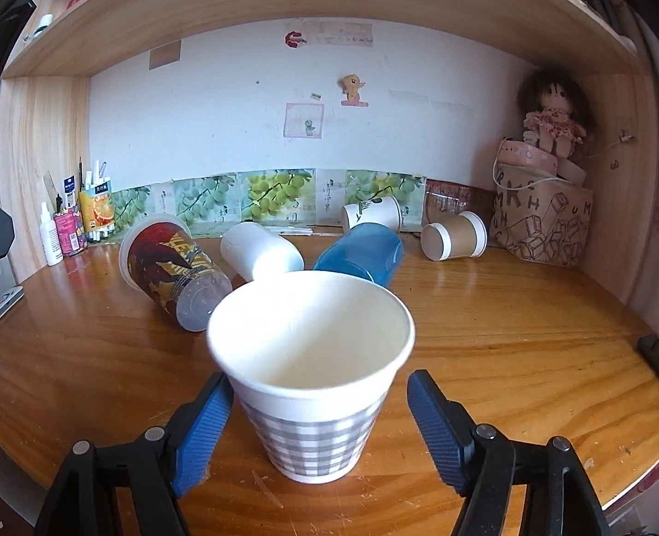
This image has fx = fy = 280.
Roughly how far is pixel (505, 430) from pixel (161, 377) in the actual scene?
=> The distance is about 23.4 cm.
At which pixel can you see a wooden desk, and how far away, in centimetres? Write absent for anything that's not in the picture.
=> (524, 352), 20.0 cm
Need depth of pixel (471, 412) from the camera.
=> Maybe 14.7 cm.
